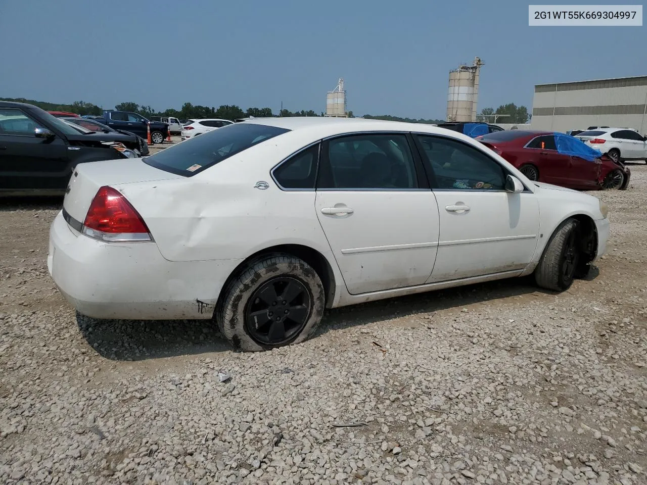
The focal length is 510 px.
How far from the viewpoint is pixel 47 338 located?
341 cm

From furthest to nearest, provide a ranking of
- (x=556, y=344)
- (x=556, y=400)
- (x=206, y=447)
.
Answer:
(x=556, y=344) > (x=556, y=400) > (x=206, y=447)

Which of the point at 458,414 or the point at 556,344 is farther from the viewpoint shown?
the point at 556,344

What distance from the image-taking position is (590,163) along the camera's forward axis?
38.9ft

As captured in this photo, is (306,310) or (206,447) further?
(306,310)

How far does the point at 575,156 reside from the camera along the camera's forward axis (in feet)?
38.2

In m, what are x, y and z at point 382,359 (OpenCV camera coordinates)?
(0.39, 0.78, 3.39)

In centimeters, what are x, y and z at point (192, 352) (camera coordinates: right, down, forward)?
(-86, 72, 335)

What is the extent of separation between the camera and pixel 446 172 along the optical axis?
3.97 m

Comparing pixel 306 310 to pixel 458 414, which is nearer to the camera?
pixel 458 414

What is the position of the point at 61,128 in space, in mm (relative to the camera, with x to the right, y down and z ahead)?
(-3986, -1737, 7789)

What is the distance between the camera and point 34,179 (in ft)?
24.4

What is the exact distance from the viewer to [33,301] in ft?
13.1

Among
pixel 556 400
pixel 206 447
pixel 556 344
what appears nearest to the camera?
pixel 206 447

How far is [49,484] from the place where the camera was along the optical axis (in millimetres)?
2191

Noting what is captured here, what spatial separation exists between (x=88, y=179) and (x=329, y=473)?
2.22 m

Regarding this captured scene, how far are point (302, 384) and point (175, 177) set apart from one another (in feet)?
4.81

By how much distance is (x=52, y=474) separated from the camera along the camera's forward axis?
2.25m

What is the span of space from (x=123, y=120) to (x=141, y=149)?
17065 millimetres

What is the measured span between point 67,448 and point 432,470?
172 cm

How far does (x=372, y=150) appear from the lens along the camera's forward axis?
371 cm

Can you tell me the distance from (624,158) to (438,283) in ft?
69.6

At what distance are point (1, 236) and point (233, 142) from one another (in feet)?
13.4
